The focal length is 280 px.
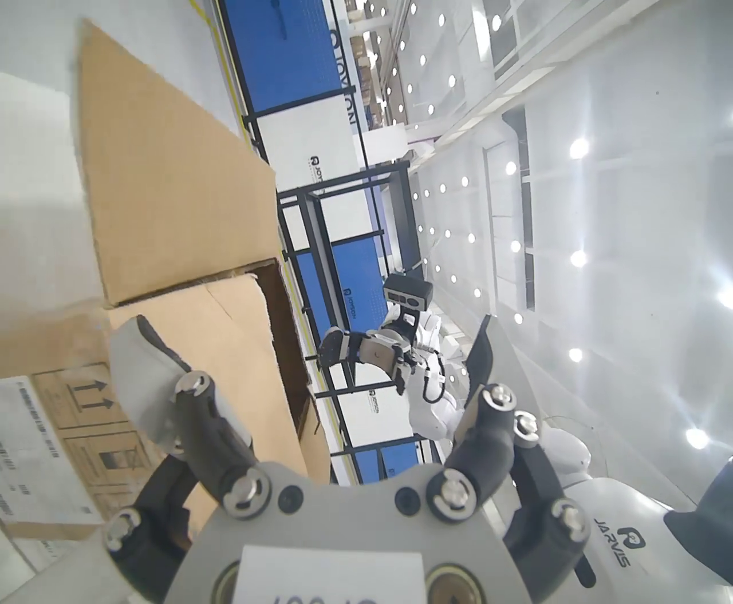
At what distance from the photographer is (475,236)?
221.00 inches

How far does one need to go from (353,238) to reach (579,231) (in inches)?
137.37

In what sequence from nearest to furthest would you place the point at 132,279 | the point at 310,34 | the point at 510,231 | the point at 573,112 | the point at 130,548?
1. the point at 130,548
2. the point at 132,279
3. the point at 310,34
4. the point at 573,112
5. the point at 510,231

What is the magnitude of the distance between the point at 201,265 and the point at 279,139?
3065 millimetres

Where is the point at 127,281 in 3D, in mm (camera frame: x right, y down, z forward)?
(-105, -12, 125)

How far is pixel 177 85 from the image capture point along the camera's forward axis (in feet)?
5.318

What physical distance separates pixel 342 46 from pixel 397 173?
2541 mm

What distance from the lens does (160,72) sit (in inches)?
57.20

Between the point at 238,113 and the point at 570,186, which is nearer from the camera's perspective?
the point at 238,113

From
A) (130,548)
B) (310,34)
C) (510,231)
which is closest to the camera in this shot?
(130,548)

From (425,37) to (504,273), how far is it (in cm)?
454.4

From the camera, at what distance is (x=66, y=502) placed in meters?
0.147

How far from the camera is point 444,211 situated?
20.312 ft

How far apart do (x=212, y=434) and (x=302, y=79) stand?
3.324 meters

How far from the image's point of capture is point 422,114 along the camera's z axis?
5.260 m

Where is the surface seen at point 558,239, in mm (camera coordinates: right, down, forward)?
(3302, -1081, 4221)

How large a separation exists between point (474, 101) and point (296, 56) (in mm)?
3323

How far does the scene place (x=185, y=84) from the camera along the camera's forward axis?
5.607 ft

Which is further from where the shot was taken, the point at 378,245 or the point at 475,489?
the point at 378,245

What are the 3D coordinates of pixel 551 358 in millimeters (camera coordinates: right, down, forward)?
(3629, 928, 4803)

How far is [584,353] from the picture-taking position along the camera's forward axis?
429.2 cm

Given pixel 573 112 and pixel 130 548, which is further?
pixel 573 112

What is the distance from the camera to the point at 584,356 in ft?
14.176
